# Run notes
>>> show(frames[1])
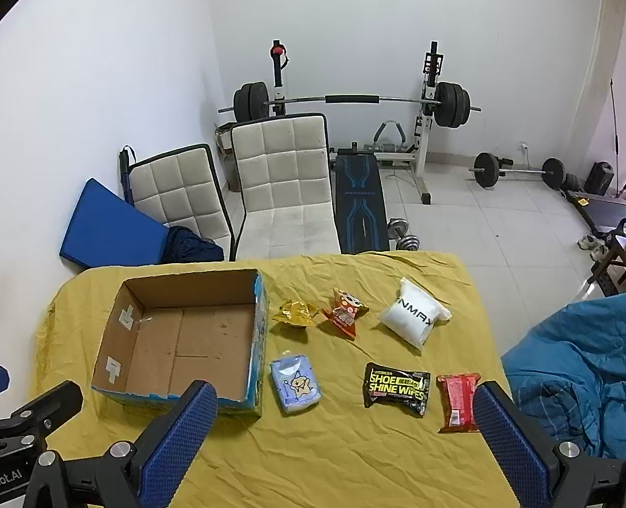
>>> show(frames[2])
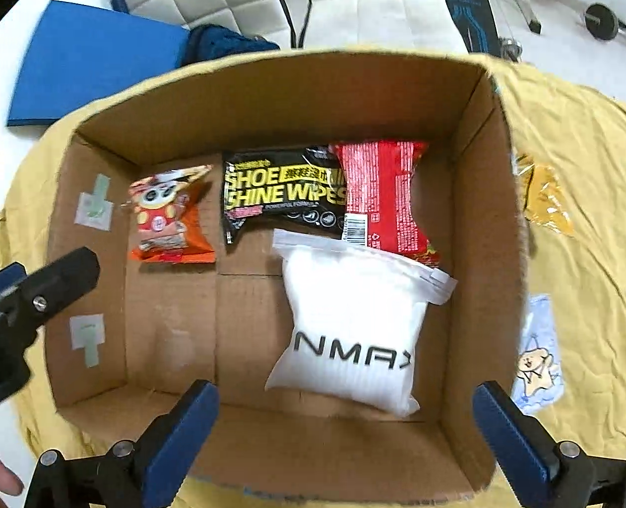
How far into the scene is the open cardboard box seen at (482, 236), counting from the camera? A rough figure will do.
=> 7 inches
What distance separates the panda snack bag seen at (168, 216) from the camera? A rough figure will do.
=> 9 inches
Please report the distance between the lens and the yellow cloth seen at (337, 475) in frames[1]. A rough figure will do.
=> 16 inches
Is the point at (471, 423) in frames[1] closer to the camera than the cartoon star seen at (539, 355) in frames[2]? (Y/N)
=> N
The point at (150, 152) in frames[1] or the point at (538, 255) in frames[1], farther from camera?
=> the point at (538, 255) in frames[1]
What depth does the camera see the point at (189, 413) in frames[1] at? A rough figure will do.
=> 4 inches
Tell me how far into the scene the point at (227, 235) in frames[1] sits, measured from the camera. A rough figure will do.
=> 51 inches
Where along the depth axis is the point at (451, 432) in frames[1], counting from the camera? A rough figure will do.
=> 17 inches
